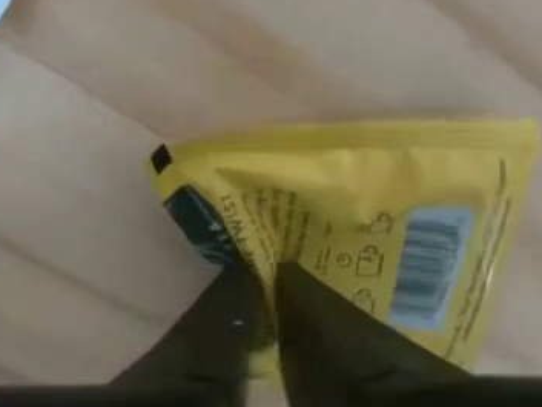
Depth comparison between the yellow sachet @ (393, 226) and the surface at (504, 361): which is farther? surface at (504, 361)
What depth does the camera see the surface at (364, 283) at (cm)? 10.6
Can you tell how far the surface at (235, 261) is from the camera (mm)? 97
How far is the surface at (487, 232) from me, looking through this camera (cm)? 10.6
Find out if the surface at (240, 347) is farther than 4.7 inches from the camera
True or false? False
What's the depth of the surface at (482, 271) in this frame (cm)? 10.9
